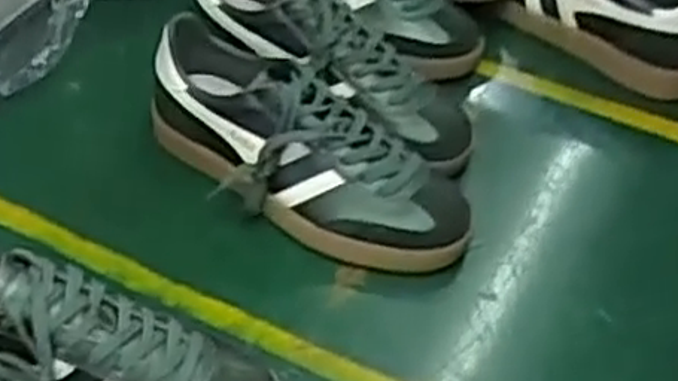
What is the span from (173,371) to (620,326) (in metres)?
0.34

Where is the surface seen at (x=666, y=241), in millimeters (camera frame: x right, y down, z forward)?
(254, 41, 823)

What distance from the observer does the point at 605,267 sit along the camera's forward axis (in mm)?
798

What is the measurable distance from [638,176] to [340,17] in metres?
0.30

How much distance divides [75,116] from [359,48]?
0.30 metres

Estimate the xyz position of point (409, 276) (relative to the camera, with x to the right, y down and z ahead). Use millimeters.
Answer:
(50, 62, 741)

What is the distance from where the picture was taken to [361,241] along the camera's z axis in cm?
74.0

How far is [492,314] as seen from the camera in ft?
2.53

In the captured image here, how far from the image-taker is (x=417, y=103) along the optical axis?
0.81m

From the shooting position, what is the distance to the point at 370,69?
813 millimetres

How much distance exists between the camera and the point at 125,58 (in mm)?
930

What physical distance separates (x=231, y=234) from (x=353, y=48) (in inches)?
7.02

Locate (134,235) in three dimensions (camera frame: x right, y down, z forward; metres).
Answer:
(-0.212, 0.047, 1.034)

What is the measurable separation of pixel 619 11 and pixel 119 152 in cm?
48.8

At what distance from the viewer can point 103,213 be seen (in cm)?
100.8

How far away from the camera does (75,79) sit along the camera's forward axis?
919 mm

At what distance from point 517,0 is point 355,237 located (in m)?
0.35

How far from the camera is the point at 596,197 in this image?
86.9 cm
